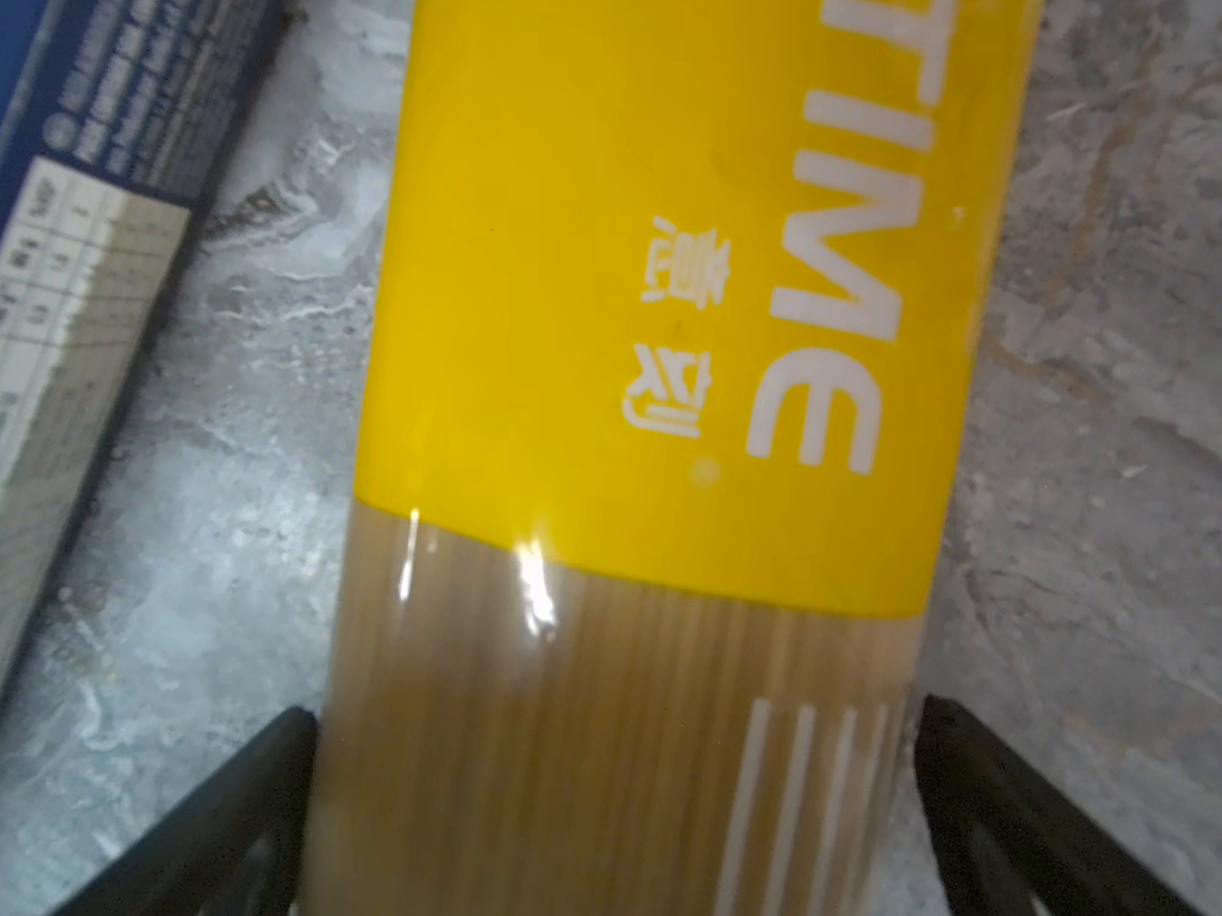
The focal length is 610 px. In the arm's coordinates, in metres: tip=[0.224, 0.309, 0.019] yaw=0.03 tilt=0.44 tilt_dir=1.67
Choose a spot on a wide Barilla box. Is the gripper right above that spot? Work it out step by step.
Wide Barilla box: pixel (34, 14)
Spot straight below the gripper: (604, 738)
Gap right in the picture ≈ -0.058 m
Gap up in the picture ≈ 0.089 m
Picture right, in the arm's axes = (cos(yaw), sin(yaw)) = (cos(0.03), sin(0.03)) = (1.000, 0.030)
Picture up, in the arm's axes = (-sin(yaw), cos(yaw)) = (-0.030, 1.000)
Move = gap right × picture right + gap up × picture up = -0.058 × (1.000, 0.030) + 0.089 × (-0.030, 1.000) = (-0.061, 0.087) m
New position = tip + move = (0.224, 0.309) + (-0.061, 0.087) = (0.163, 0.396) m
Length of the move = √((-0.061)² + 0.087²) = 0.106 m
Lined up (within 0.02 m)? 0.106 ≥ 0.02, so no
